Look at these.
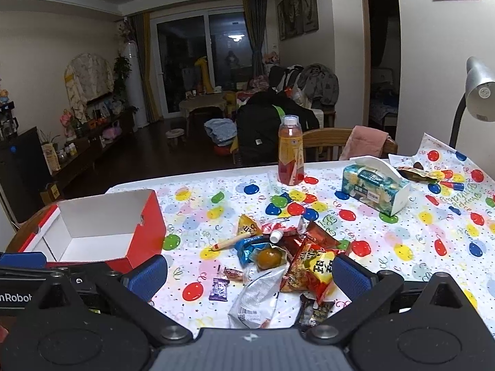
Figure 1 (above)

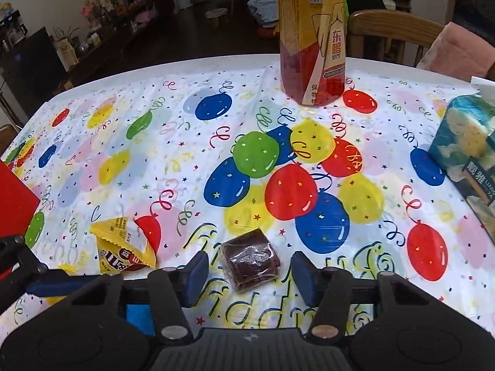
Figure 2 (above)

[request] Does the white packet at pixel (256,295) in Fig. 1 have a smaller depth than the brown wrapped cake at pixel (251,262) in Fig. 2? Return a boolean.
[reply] False
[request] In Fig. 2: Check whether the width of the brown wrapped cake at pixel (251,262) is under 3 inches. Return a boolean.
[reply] True
